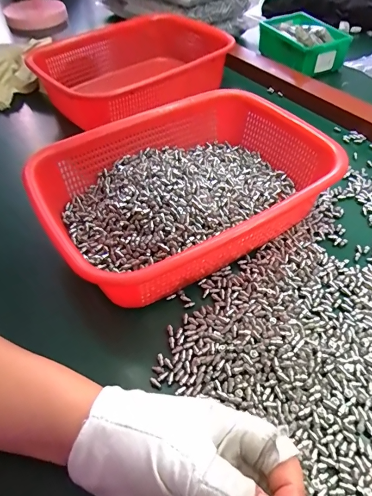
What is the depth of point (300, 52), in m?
0.61
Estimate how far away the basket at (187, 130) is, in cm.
37.2
